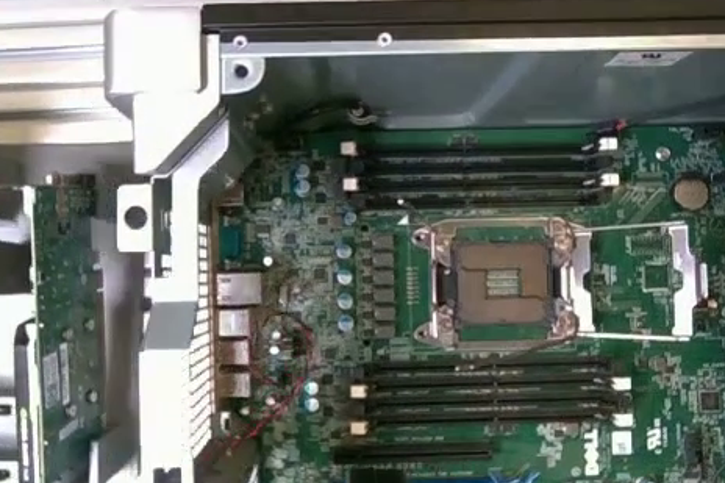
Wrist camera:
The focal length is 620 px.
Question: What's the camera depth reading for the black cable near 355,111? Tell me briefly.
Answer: 33.1 centimetres from the camera.

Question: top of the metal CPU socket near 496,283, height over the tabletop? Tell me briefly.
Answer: It reaches 1.7 centimetres.

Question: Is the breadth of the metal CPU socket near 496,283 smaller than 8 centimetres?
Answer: yep

